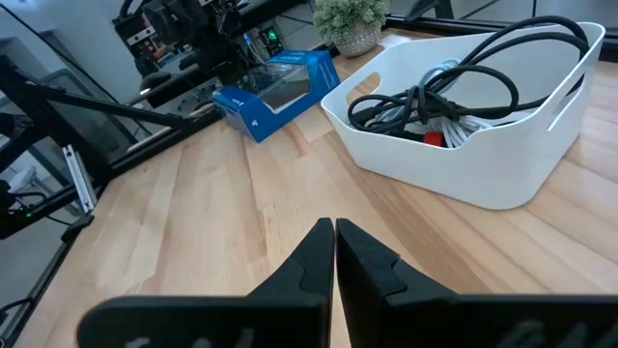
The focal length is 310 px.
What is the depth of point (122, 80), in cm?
499.6
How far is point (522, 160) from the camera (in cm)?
20.0
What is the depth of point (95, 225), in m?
0.54
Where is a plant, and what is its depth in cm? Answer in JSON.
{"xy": [340, 14], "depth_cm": 55.4}
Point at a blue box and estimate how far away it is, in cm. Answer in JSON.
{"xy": [288, 83], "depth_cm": 51.7}
